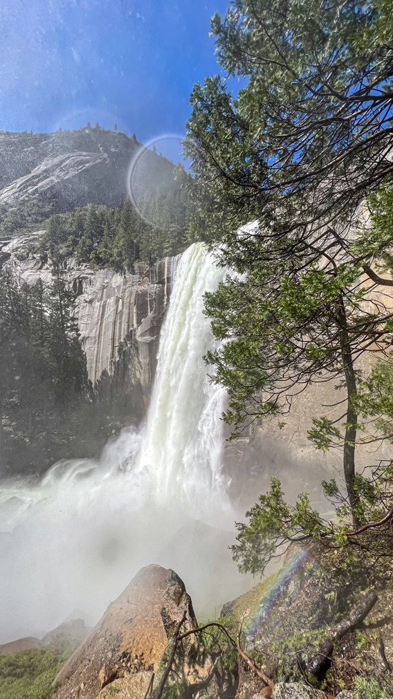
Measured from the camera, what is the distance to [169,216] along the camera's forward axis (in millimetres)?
26996

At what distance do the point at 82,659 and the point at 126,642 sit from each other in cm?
85

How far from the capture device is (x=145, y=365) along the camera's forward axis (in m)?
20.3

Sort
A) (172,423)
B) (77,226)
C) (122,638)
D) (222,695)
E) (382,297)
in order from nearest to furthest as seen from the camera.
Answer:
(222,695) → (122,638) → (382,297) → (172,423) → (77,226)

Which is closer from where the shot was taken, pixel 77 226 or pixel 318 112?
pixel 318 112

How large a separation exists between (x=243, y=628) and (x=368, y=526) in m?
3.37

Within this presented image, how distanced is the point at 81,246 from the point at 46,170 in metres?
67.9

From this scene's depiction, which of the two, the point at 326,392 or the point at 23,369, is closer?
the point at 326,392

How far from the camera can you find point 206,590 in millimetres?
8851

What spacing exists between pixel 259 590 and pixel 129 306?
1904 centimetres

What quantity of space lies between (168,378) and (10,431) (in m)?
13.7

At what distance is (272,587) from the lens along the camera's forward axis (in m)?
5.15

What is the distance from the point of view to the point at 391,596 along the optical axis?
3.53 m

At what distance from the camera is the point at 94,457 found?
20385 millimetres

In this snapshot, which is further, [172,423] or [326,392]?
[172,423]

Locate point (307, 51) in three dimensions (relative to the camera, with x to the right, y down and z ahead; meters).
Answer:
(1.54, -4.15, 3.79)

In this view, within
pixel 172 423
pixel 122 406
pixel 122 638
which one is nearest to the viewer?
pixel 122 638

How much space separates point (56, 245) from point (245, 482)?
34.5m

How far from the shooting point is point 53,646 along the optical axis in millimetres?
6805

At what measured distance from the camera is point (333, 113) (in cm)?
433

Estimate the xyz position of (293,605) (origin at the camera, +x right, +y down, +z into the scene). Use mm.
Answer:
(1483, 3906, 4216)

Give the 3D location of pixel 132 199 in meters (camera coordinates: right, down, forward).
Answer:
(-15.94, -37.39, 68.42)

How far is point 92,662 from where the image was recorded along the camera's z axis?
14.0 ft
